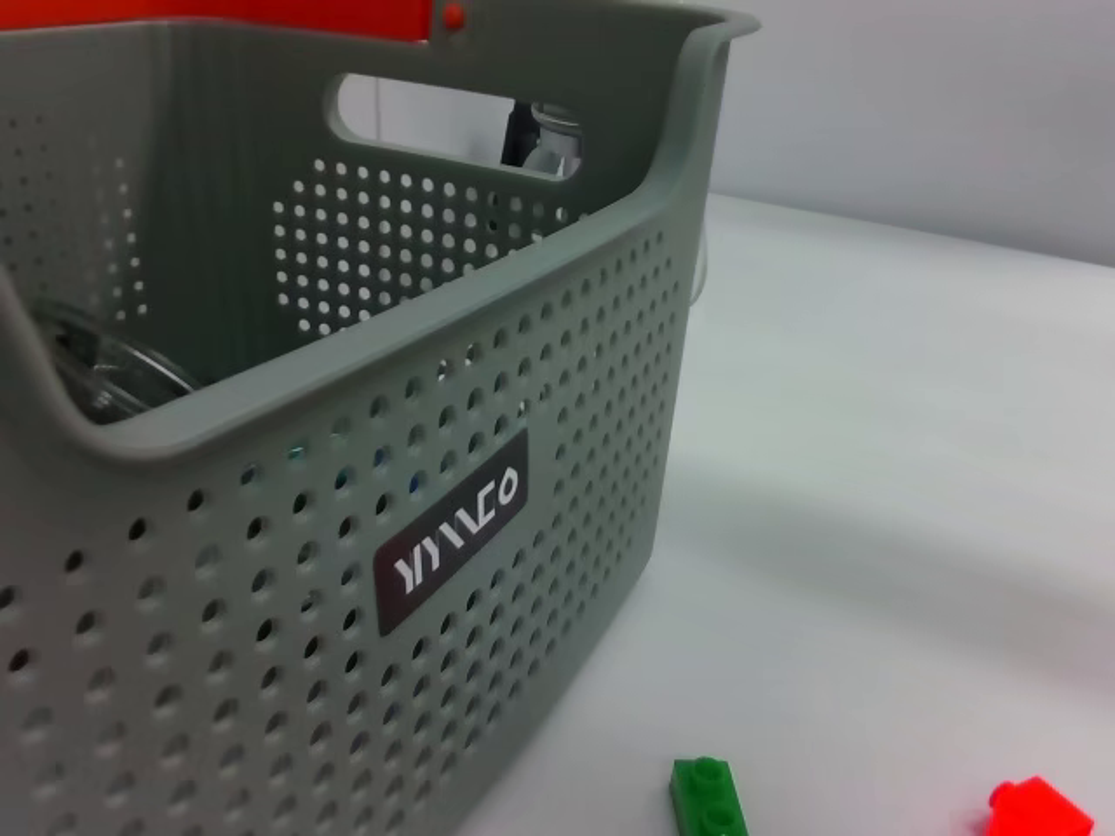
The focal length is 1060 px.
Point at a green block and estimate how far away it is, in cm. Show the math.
Pixel: (706, 802)
Endpoints: (675, 805), (735, 793)
Apparent size = √((735 - 675)² + (805 - 793)²) = 61 px
Physical size ≈ 1.7 cm
Distance = focal length × physical size / apparent size = 1060 × 1.7 / 61 = 29.5 cm
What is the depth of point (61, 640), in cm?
14.2
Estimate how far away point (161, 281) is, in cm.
44.2
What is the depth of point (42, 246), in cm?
39.5
